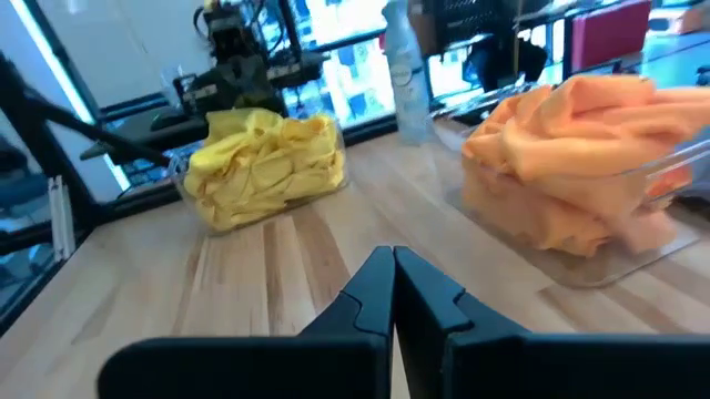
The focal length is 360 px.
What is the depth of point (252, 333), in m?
0.34
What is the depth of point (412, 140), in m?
0.68
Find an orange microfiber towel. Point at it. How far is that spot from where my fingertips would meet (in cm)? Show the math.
Where the fingertips would meet: at (395, 262), depth ≈ 10.9 cm
Orange microfiber towel: at (563, 142), depth ≈ 26.9 cm
Forward = object depth - fingertip depth = 26.9 - 10.9 = 16.0 cm
Right of the fingertips ≈ 14.1 cm
Down from the fingertips ≈ -6.3 cm
Straight-line distance = √(forward² + right² + down²) = √(16.0² + 14.1² + (-6.3)²) = 22.2 cm
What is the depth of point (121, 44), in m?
2.55
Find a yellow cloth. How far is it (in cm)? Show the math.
Position in the image: (267, 162)
Edges: (184, 182), (338, 131)
Span in the image = √((338 - 184)² + (182 - 131)²) = 162 px
Actual span ≈ 21.9 cm
Distance from the camera = focal length × actual span / span in the image = 360 × 21.9 / 162 = 48.7 cm
